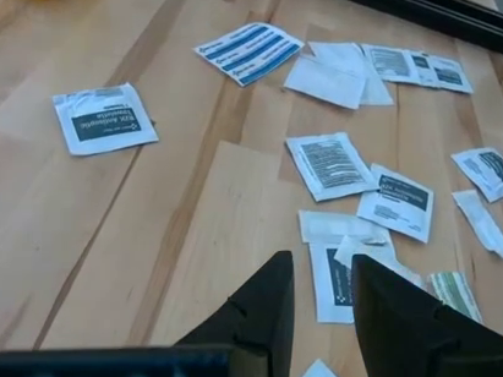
Query: If the white antiseptic packet @ (x=103, y=115) is tapped gently on its right side as the camera sees it, so it shifts a bit, are the striped strip @ (x=260, y=31) and the white antiseptic packet @ (x=103, y=115) further apart or closer together afterwards?
A) further apart B) closer together
Result: A) further apart
Query: From the camera's viewpoint, on which side of the white antiseptic packet @ (x=103, y=115) is the blue-striped strip @ (x=268, y=67) located: left or right?
A) right B) left
Result: A) right
